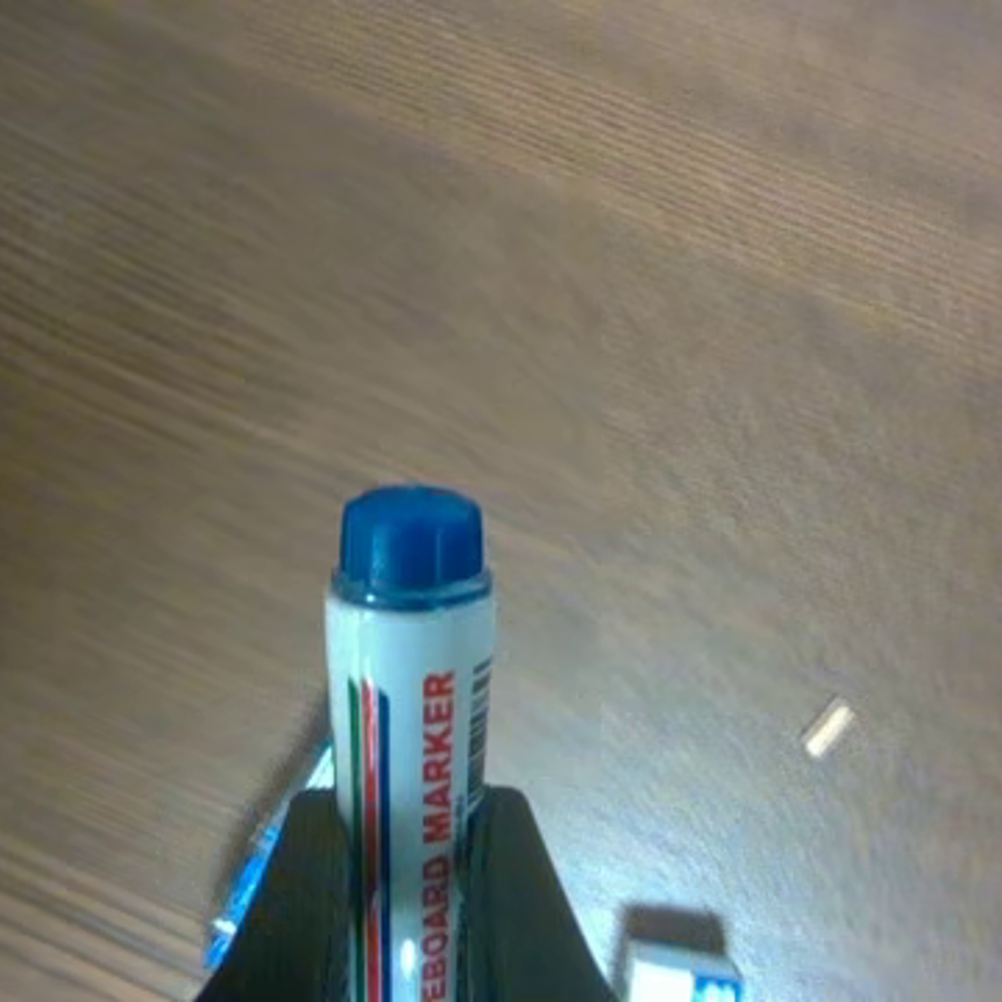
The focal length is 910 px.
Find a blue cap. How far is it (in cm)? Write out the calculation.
Position in the image: (413, 527)
Edges: (340, 546), (482, 546)
Span in the image = 482 − 340 = 142 px
Physical span ≈ 1.2 cm
Depth = focal length × physical span / span in the image = 910 × 1.2 / 142 = 7.7 cm
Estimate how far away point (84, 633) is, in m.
0.266
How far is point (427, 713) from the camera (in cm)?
7.7
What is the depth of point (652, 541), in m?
0.259
